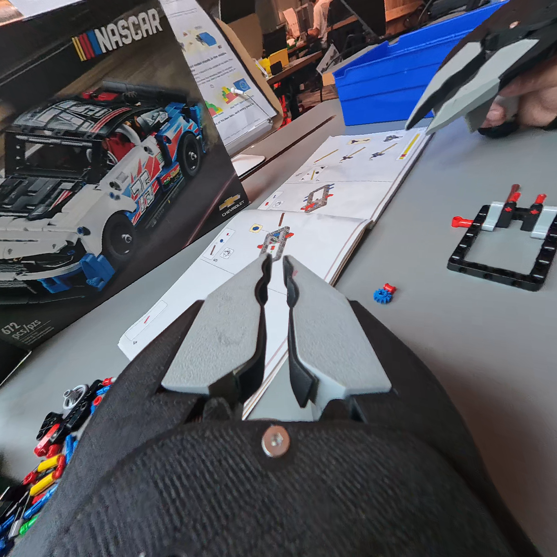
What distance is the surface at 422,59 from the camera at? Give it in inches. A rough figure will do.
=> 14 inches
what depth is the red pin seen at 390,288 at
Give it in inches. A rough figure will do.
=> 8 inches
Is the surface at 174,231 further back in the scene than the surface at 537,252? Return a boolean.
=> True
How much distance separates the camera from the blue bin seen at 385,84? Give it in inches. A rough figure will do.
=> 17 inches
